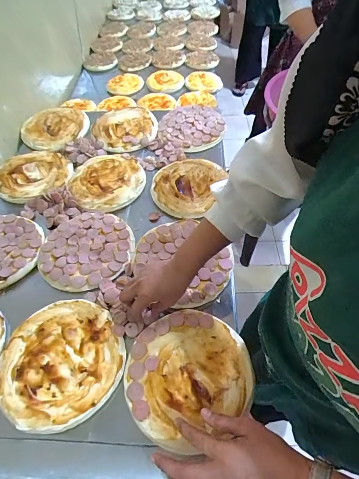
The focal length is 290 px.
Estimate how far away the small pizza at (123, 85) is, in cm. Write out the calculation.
Edges: (106, 84), (144, 84)
Physical size ≈ 15.6 cm
Size in the image = 144 - 106 = 38 px
Distance from the camera = focal length × physical size / size in the image = 290 × 15.6 / 38 = 119.1 cm
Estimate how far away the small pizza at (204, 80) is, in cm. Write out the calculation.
Edges: (184, 79), (223, 83)
Physical size ≈ 15.7 cm
Size in the image = √((223 - 184)² + (83 - 79)²) = 39 px
Distance from the camera = focal length × physical size / size in the image = 290 × 15.7 / 39 = 116.7 cm
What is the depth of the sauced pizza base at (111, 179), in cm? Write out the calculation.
Edges: (67, 183), (146, 183)
Physical size ≈ 20.5 cm
Size in the image = 146 - 67 = 79 px
Distance from the camera = focal length × physical size / size in the image = 290 × 20.5 / 79 = 75.3 cm
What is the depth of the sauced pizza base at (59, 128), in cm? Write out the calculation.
Edges: (21, 128), (88, 128)
Physical size ≈ 20.8 cm
Size in the image = 88 - 21 = 67 px
Distance from the camera = focal length × physical size / size in the image = 290 × 20.8 / 67 = 90.0 cm
